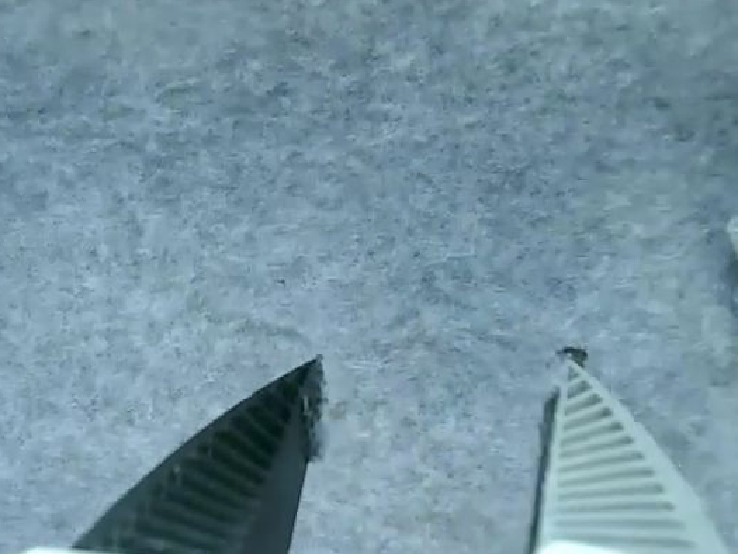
Operator: Estimate how far from the lens point (x=85, y=145) is. (Unit: m) Format: JSON
Robot: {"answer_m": 0.189}
Operator: Estimate how far from the lens point (x=295, y=117) is. (Unit: m) Format: JSON
Robot: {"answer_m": 0.182}
Operator: Estimate how far from the lens point (x=175, y=276) is. (Unit: m) Format: JSON
Robot: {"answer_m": 0.194}
Operator: Estimate how far from the lens point (x=61, y=325) is. (Unit: m) Format: JSON
Robot: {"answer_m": 0.200}
Operator: Estimate how far from the lens point (x=463, y=426) is. (Unit: m) Format: JSON
Robot: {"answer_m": 0.196}
Operator: Estimate how far from the lens point (x=612, y=385) is. (Unit: m) Format: JSON
Robot: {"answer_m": 0.190}
Operator: I'd like the distance from the camera to point (x=203, y=24). (Unit: m) Format: JSON
Robot: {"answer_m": 0.180}
